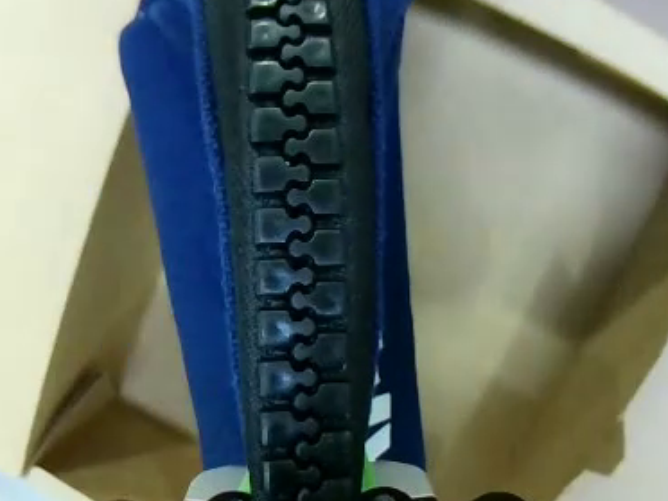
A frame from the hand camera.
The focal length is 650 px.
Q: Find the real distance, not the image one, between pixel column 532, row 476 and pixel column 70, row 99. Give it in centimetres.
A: A straight line from pixel column 532, row 476 to pixel column 70, row 99 would be 22.2 centimeters long.
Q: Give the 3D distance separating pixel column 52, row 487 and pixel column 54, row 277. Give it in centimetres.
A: The distance of pixel column 52, row 487 from pixel column 54, row 277 is about 8.7 centimeters.
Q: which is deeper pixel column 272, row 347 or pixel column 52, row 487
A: Checking pixel column 272, row 347 against pixel column 52, row 487, the farther from the camera turns out to be pixel column 52, row 487.
